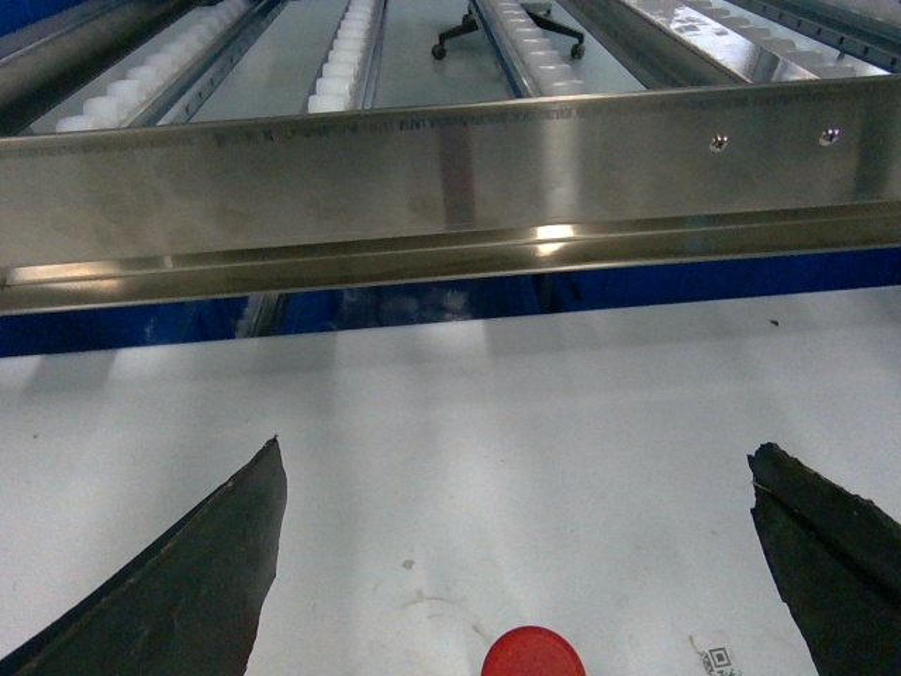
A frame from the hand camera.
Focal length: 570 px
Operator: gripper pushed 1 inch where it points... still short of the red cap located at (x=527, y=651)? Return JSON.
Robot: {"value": true}
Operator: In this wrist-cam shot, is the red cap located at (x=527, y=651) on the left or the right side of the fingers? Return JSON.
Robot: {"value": "right"}
